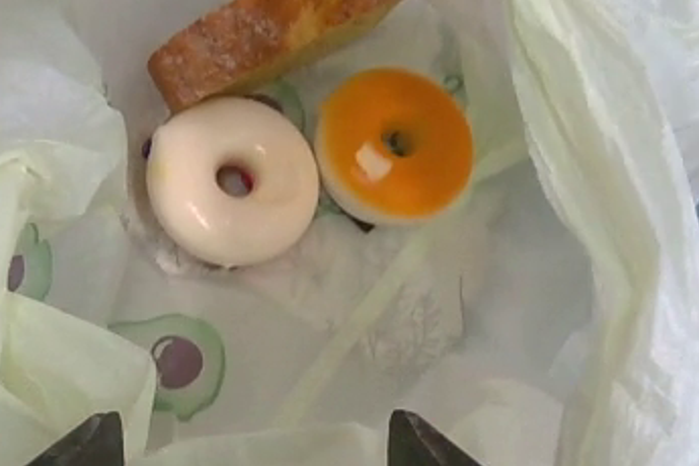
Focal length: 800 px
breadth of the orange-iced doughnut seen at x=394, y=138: 7 centimeters
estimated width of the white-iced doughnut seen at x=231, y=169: 7 centimeters
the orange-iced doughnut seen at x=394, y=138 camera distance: 33 centimeters
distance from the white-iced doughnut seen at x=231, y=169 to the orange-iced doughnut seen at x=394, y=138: 7 centimeters
